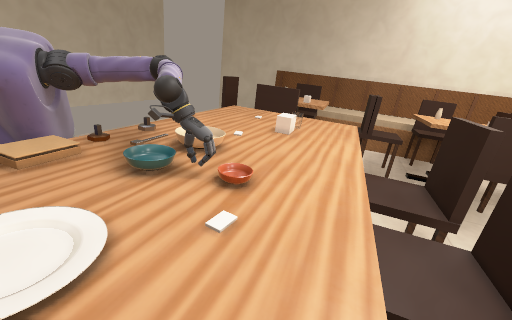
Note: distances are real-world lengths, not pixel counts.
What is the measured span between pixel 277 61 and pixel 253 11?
1.140 metres

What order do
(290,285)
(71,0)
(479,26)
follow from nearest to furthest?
(290,285) < (479,26) < (71,0)

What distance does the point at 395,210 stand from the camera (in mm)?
1183

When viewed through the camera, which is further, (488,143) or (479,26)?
(479,26)

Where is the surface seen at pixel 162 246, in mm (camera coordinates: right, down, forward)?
(-160, 148, 408)

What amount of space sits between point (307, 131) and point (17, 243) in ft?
4.143

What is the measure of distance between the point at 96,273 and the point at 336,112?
4.249m

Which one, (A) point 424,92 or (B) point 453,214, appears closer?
(B) point 453,214

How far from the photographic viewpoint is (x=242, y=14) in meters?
5.152

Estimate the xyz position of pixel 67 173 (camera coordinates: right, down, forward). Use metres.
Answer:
(-0.479, 0.034, 0.608)

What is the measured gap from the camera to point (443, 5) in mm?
3984

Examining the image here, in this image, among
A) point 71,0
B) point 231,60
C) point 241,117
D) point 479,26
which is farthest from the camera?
point 231,60

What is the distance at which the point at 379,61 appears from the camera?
4526 mm

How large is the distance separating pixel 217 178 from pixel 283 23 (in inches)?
203.21

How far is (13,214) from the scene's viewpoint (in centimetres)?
41.5

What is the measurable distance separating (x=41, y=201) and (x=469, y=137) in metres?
1.577

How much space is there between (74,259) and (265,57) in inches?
215.50

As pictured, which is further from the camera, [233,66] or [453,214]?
[233,66]

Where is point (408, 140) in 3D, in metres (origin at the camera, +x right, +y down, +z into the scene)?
(2.408, -0.308, 3.772)

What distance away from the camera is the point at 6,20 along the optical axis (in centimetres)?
346.2

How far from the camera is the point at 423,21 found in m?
4.133

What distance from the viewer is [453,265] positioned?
837mm

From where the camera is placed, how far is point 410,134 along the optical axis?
373.8 centimetres
